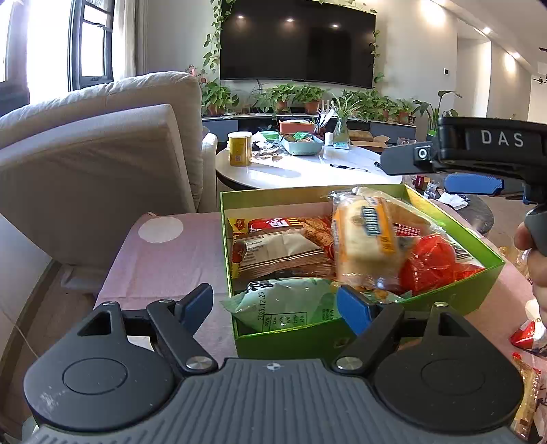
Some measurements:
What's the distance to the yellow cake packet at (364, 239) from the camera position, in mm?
Looks like 179 mm.

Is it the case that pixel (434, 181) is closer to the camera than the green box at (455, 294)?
No.

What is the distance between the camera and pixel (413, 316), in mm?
Maybe 87 mm.

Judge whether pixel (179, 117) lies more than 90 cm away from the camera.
No.

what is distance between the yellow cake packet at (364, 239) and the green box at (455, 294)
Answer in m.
I'd say 0.104 m.

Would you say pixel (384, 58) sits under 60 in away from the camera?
No.

